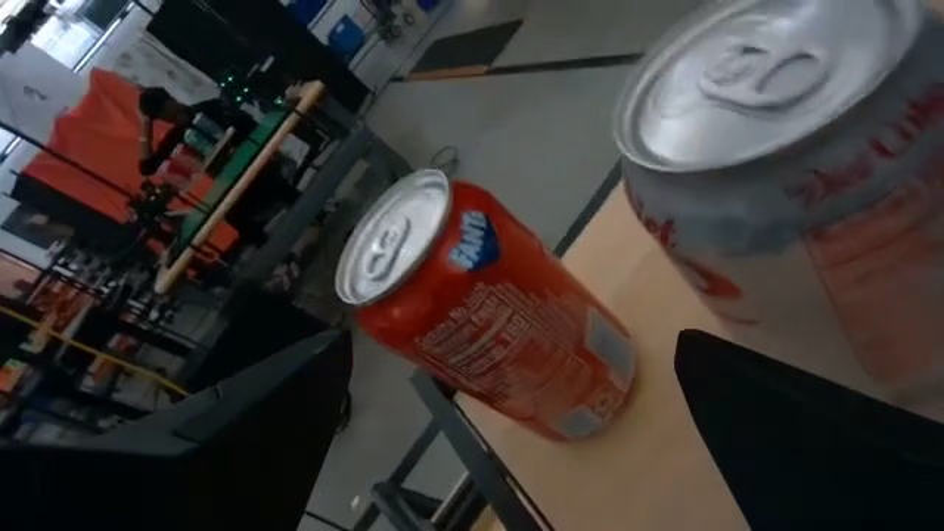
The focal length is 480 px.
If the silver can at (798, 192) were picked up and set down right beside the red can at (487, 325), would it have moved mostly away from the camera or toward the camera?
=> away from the camera
If the image is split into two equal columns numbered 0 and 1 from the right, which holds the silver can at (798, 192), column 1 or column 0?
=> column 0
Between the claim that the red can at (487, 325) is further left than the silver can at (798, 192) and the claim that the silver can at (798, 192) is further left than the red can at (487, 325), which is correct, the first claim or the second claim?
=> the first claim
If the photo were flipped upside down, which of the silver can at (798, 192) or the red can at (487, 325) would end up nearer the bottom edge?
=> the silver can
